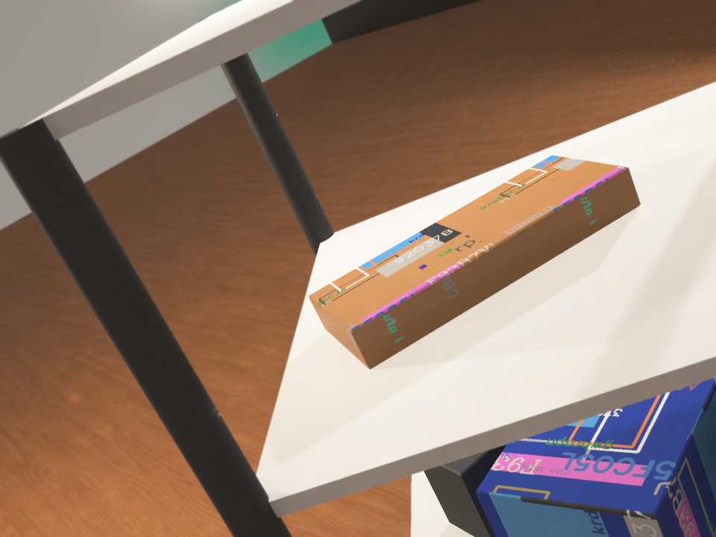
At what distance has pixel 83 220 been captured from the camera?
0.257m

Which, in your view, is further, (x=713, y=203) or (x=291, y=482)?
(x=713, y=203)

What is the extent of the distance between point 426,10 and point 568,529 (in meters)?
4.834

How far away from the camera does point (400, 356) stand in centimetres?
35.8

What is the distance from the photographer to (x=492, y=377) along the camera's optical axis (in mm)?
313

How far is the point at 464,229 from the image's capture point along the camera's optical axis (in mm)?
397

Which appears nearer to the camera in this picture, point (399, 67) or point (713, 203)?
point (713, 203)

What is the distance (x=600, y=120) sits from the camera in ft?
6.539

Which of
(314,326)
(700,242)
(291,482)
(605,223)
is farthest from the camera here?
(314,326)

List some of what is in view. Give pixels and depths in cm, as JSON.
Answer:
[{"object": "box", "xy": [471, 255], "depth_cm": 36.7}]

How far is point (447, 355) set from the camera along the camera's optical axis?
1.122ft

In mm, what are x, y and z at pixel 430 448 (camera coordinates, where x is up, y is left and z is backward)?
(-62, -25, -290)

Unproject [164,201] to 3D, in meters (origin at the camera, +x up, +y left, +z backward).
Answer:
(0.270, 0.773, -3.383)

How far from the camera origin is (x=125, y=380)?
1.807 m

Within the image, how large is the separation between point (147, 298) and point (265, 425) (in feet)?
3.685

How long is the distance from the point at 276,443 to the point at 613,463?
15.5 centimetres

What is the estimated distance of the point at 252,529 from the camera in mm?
298

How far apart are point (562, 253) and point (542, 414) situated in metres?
0.116
